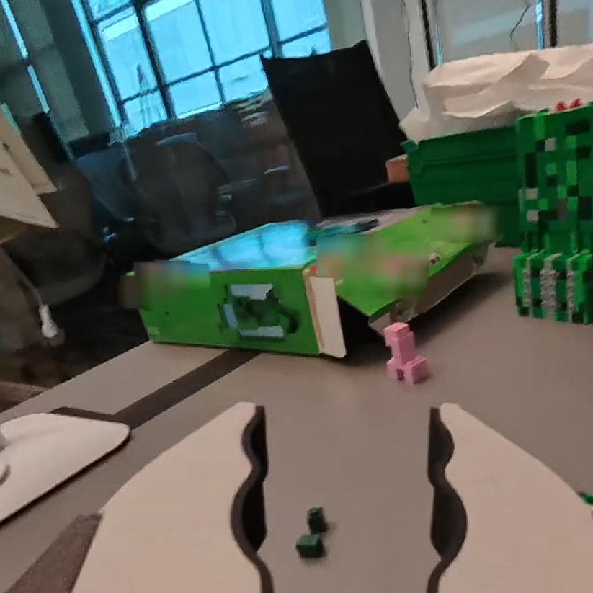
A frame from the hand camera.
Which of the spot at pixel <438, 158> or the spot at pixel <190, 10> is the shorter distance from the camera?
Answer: the spot at pixel <438, 158>
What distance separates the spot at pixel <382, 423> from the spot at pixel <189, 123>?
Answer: 4.24 m
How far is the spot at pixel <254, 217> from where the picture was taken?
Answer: 4.08 m
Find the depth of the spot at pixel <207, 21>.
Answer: 5.68 m
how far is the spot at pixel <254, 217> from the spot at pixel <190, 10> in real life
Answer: 2.50 m
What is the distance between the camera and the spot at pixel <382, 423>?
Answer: 0.36 m
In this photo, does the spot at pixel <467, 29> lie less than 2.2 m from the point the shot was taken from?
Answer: no
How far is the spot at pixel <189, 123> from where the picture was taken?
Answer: 4.38 m
